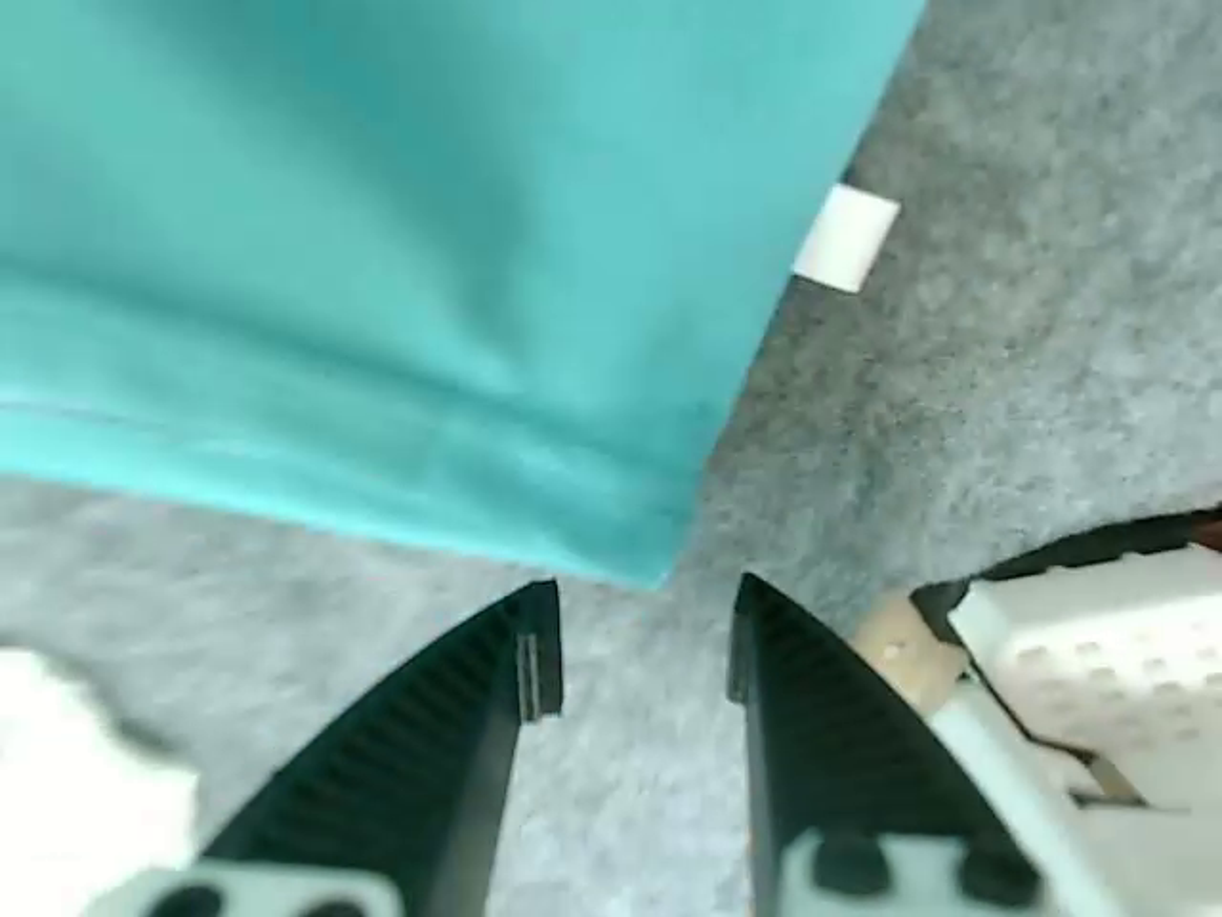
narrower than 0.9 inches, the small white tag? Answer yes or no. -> Yes.
